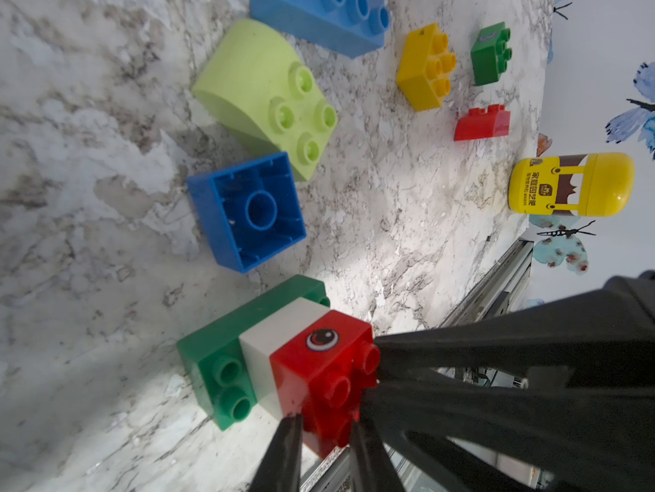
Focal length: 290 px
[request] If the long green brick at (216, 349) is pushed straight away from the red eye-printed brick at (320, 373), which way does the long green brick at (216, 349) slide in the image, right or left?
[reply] Left.
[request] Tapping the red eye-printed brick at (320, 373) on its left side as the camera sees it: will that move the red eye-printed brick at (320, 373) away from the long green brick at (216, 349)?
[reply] Yes.
